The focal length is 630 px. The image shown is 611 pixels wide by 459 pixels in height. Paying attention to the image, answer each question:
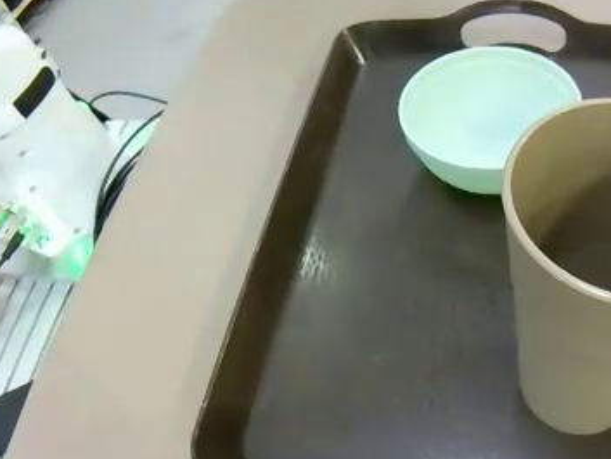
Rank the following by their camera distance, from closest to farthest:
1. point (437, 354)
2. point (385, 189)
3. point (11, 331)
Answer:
point (437, 354) < point (385, 189) < point (11, 331)

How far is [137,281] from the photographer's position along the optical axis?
1.460ft

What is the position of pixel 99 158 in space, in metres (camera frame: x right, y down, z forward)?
(-0.229, -0.083, 0.674)

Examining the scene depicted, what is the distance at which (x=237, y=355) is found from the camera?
0.36m

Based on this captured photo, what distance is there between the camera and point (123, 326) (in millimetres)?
424

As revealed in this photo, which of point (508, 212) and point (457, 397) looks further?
point (457, 397)

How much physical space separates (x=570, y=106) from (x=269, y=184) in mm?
283

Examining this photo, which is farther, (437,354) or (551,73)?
(551,73)

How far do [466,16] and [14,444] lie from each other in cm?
47.4

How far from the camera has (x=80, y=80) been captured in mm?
2315

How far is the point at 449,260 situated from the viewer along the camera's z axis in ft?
1.23

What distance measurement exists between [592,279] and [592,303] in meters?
0.13

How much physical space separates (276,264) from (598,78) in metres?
0.28

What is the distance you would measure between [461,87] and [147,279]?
0.26m

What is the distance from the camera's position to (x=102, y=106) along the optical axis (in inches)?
84.15

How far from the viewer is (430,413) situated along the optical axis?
322 mm

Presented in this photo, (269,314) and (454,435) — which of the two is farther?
(269,314)

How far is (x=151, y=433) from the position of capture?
36.7 centimetres

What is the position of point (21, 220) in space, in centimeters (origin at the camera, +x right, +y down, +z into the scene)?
(-31.9, -1.7, 66.0)

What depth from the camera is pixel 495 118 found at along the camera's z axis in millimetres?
394

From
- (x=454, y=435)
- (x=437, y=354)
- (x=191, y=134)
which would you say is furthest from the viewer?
(x=191, y=134)

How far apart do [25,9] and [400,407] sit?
330.0 cm

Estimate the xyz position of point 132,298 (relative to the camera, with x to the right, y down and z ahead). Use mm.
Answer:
(-124, 47, 436)
